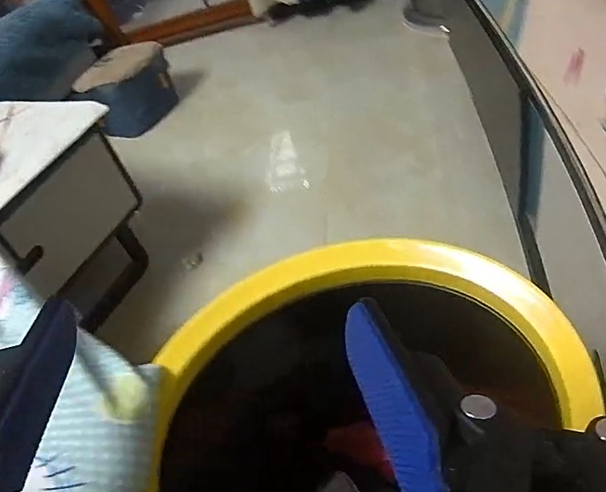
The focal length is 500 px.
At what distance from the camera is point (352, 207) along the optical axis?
110.6 cm

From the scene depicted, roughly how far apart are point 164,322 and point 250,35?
143.3 centimetres

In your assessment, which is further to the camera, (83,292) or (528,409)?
(83,292)

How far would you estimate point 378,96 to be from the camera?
1391 mm

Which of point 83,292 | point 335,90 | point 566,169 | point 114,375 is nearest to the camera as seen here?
point 114,375

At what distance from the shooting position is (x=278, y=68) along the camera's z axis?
1.673m

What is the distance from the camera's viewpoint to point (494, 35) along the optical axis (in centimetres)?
64.1

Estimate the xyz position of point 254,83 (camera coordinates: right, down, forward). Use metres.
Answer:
(-0.158, -0.560, 1.633)

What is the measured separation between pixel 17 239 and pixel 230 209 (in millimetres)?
547

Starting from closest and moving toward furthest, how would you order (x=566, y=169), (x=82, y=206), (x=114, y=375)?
(x=114, y=375) < (x=566, y=169) < (x=82, y=206)

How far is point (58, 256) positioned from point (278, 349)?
692mm

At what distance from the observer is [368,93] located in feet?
4.631

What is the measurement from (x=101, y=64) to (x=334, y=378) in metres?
1.598

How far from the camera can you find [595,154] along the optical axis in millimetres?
429

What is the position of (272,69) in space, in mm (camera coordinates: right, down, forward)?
(-98, -632, 1686)

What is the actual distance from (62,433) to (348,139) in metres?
1.159

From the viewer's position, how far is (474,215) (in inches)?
39.08

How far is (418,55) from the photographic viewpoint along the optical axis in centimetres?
149.3

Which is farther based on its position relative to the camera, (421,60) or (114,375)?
(421,60)

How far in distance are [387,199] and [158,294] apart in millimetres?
552

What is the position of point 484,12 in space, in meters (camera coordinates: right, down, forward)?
(0.307, -0.358, 0.691)

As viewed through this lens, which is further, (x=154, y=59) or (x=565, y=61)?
(x=154, y=59)

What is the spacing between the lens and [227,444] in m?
0.331
